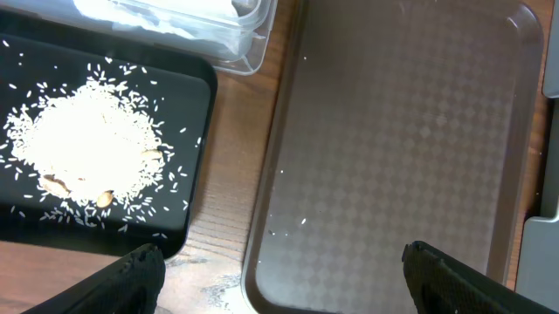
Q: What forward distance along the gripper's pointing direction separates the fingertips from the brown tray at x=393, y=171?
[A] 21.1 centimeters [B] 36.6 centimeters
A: A
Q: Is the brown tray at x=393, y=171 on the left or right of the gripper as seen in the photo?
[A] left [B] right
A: B
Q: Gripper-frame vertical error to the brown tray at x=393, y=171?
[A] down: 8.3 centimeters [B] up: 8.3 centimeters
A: A
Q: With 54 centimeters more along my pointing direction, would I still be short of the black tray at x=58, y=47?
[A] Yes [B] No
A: B
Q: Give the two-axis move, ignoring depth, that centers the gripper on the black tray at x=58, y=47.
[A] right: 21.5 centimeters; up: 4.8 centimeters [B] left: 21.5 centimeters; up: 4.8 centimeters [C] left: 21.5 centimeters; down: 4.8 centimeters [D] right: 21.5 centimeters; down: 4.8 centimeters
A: B
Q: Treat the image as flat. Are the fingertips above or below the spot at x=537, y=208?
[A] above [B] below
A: B
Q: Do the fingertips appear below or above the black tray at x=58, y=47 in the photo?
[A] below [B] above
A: A
